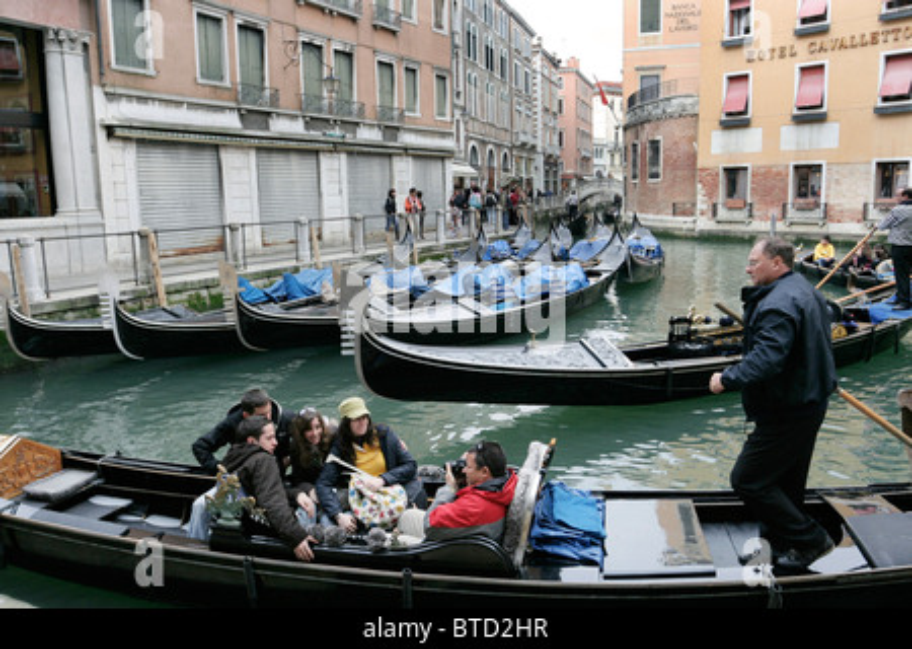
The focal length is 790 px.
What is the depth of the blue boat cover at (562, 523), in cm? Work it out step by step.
Edges: (562, 482), (563, 562)
True span ≈ 28.8 cm
Apparent span = sqrt((563 - 562)^2 + (562 - 482)^2) = 80 px
Depth = focal length * true span / apparent span = 790 * 28.8 / 80 = 284.4 cm
